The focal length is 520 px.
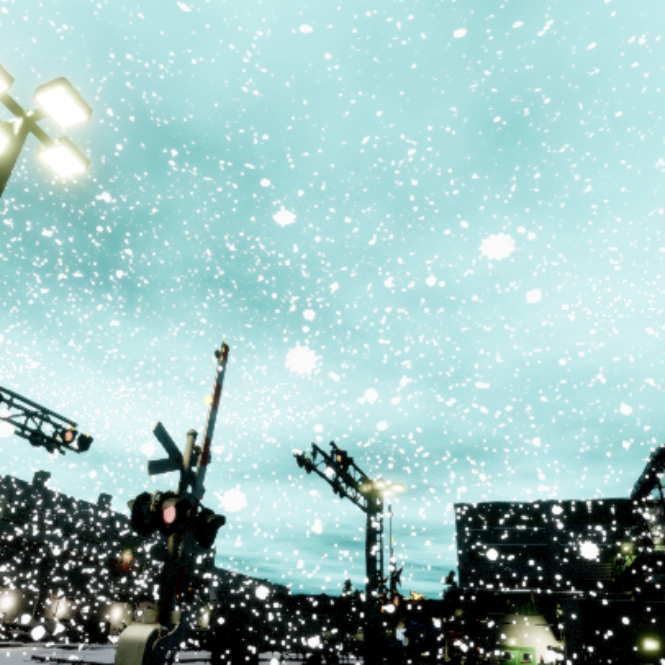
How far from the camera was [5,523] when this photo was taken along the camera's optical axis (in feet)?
162

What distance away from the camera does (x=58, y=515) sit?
2184 inches

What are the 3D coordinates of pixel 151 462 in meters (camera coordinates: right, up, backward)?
(-3.17, -2.33, -8.81)

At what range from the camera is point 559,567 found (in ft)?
148

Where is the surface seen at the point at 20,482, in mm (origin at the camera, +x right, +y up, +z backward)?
(-32726, -16008, -52004)

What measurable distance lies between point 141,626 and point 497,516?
47.6m

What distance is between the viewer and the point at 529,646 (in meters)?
42.8

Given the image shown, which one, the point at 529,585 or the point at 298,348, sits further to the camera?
the point at 529,585

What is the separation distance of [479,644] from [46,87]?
48.6m

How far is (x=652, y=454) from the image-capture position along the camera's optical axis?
111 feet

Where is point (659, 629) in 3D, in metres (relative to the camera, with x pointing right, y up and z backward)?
(18.39, -16.97, -28.57)

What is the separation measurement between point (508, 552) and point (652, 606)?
1878 cm

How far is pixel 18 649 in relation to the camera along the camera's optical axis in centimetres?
3543

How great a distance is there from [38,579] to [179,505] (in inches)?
2229

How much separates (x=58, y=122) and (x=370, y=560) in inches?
851

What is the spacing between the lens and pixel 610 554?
44626 mm

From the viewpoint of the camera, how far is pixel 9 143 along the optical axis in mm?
9246

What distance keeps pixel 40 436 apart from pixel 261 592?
16.3m

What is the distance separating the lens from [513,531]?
158ft
